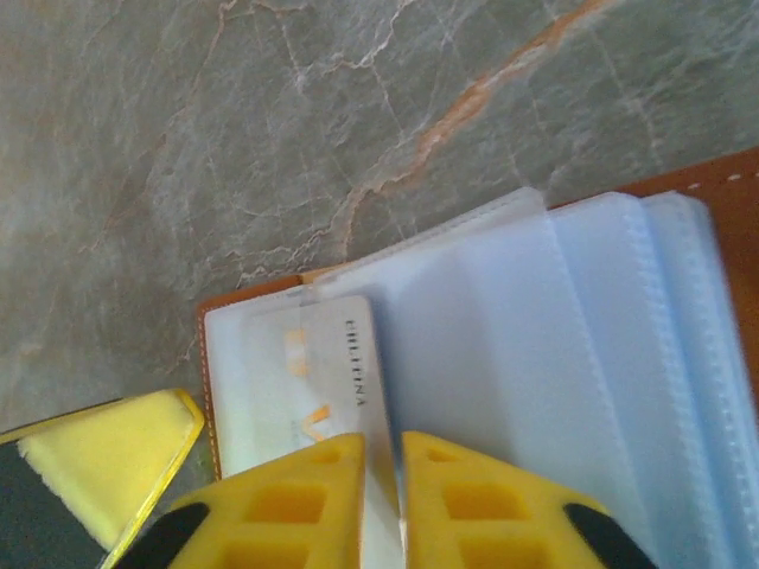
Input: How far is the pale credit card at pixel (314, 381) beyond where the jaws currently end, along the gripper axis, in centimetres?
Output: roughly 2.2 cm
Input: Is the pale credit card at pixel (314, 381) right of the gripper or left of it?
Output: left
